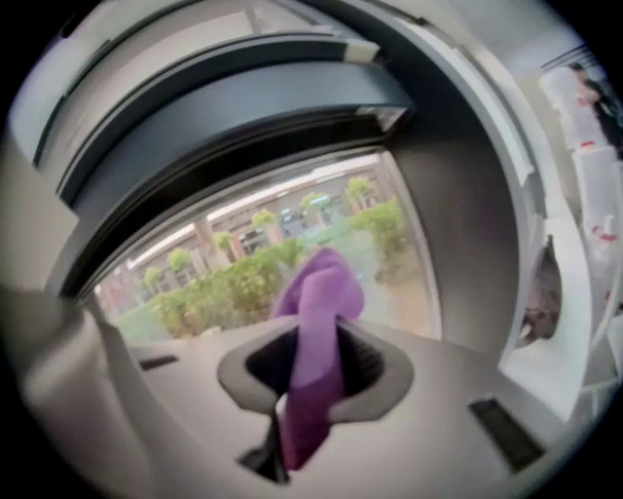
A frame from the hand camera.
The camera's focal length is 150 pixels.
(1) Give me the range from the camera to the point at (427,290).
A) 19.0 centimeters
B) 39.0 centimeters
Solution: A
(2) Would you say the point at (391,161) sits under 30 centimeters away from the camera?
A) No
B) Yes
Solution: B
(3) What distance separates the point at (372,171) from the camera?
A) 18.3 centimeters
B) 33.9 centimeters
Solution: A
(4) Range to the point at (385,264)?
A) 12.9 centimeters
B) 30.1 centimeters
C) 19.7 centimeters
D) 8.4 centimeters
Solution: C
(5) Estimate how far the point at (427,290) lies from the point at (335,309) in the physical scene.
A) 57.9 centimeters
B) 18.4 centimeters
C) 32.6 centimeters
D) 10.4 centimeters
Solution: B
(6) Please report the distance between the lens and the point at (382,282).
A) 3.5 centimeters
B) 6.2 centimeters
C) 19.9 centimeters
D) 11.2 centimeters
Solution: C
